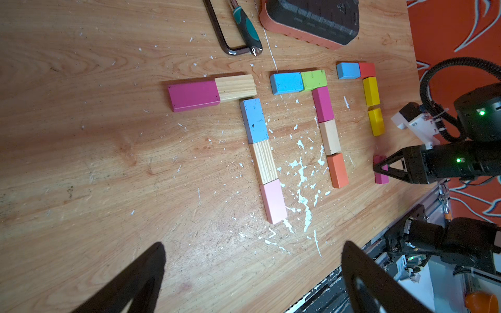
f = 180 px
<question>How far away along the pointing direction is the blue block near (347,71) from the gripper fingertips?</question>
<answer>13.3 inches</answer>
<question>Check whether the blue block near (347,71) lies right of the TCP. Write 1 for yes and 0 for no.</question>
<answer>1</answer>
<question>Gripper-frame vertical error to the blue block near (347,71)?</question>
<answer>up by 2.5 inches</answer>
